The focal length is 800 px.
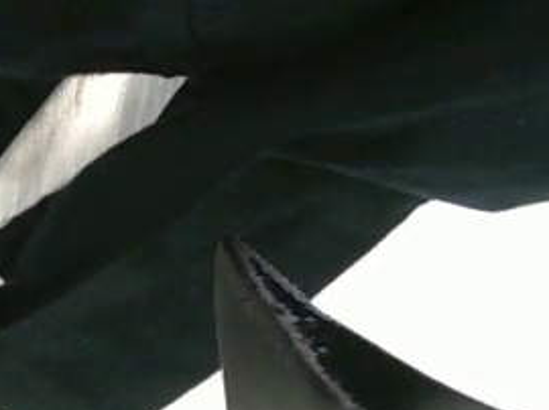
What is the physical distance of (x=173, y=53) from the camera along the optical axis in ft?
0.499

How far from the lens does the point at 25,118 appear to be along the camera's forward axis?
18.8 cm

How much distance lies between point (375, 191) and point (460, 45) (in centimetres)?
4.6

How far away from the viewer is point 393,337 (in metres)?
0.224

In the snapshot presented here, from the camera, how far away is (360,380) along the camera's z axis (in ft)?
0.291

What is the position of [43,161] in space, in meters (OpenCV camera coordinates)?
(-0.056, -0.010, 0.187)

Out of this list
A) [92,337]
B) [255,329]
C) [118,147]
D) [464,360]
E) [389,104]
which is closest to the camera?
[255,329]

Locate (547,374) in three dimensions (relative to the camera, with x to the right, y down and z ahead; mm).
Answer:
(69, 44, 226)

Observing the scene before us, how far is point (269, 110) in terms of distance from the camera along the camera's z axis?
152 mm

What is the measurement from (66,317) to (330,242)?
6.4 centimetres

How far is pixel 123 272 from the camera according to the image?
0.179 m

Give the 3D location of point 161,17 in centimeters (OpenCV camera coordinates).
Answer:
(-2.1, -3.6, 14.9)

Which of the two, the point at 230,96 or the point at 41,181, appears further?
the point at 41,181

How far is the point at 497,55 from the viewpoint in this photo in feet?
0.473

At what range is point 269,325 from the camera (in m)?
0.104

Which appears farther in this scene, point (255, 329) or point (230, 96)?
point (230, 96)

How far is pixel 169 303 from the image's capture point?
0.192m

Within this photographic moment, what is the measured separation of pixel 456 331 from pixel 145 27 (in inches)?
4.77

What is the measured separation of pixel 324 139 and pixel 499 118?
32 millimetres

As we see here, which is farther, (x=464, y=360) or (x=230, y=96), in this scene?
(x=464, y=360)

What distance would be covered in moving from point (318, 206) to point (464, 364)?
0.071m

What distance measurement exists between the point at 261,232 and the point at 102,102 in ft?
0.154

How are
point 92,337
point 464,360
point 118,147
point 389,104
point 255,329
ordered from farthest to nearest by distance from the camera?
point 464,360 > point 92,337 > point 118,147 > point 389,104 > point 255,329
